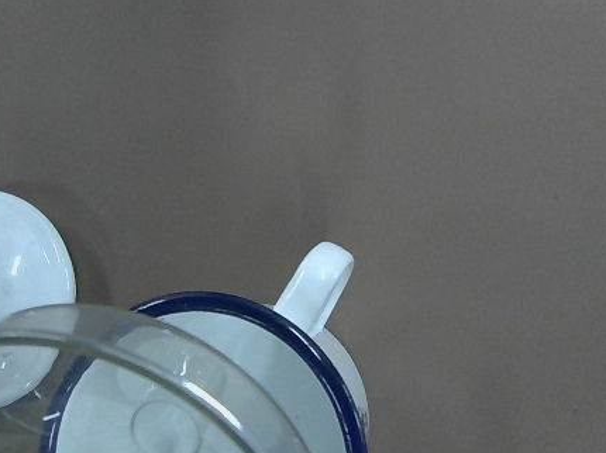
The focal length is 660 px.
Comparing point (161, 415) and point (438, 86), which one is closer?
point (161, 415)

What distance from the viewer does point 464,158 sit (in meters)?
0.303

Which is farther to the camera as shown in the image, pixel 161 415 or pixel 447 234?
pixel 447 234

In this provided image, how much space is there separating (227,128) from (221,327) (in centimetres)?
13.3

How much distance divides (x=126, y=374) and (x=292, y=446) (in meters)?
0.058

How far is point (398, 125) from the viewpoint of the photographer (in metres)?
0.310

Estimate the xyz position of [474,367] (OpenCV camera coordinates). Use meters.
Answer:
(0.075, 0.062, 0.294)

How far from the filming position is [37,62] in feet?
1.129

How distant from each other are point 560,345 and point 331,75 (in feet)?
0.526

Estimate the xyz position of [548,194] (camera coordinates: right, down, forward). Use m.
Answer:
(0.109, -0.014, 0.296)

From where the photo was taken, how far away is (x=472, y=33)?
0.308 meters

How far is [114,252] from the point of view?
1.075 feet

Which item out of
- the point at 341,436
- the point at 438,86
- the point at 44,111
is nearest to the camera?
the point at 341,436

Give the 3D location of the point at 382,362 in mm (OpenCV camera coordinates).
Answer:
(36, 61, 301)

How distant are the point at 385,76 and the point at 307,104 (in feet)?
0.129

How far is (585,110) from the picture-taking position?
29.7 cm

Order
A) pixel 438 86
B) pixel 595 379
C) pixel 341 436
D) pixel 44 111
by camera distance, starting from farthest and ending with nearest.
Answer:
pixel 44 111
pixel 438 86
pixel 595 379
pixel 341 436

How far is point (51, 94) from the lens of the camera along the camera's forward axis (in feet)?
1.119

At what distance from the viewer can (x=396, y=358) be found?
0.984ft

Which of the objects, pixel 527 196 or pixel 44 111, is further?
pixel 44 111

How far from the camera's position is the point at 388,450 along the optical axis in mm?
297

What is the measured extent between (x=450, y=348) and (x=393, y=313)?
0.029 meters

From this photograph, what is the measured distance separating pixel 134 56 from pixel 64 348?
179 millimetres
